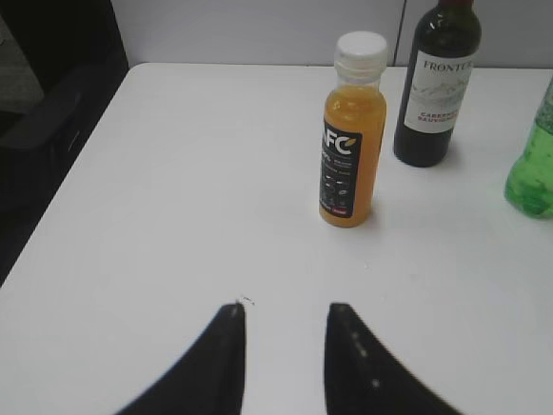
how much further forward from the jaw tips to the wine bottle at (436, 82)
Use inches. 14.5 inches
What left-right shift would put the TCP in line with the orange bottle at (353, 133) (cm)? 5.9 centimeters to the right
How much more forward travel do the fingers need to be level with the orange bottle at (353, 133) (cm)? 28.2 centimeters
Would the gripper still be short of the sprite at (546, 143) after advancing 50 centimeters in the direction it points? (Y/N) N
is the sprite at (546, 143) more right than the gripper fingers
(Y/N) Y
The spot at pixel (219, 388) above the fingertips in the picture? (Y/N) N
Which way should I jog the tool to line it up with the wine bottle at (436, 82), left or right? right
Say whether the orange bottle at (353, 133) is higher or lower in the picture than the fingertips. higher
